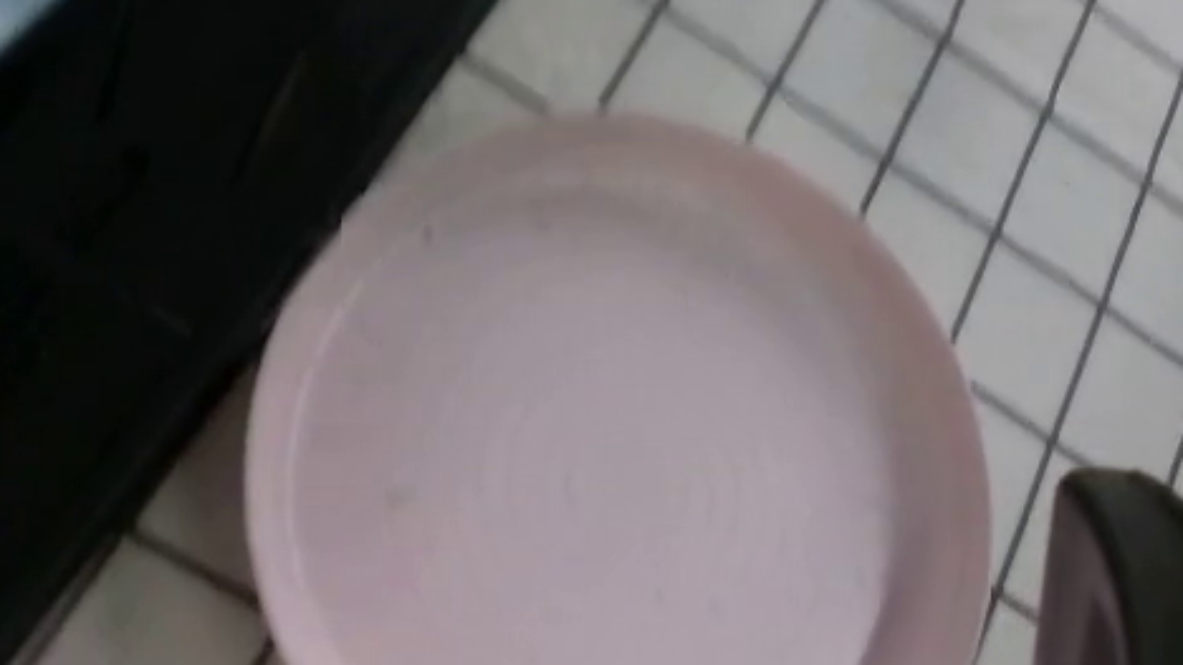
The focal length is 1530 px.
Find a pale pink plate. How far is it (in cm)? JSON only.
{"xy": [612, 458], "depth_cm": 38.3}
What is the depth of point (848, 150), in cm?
45.1
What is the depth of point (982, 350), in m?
0.445
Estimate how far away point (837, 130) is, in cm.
45.3
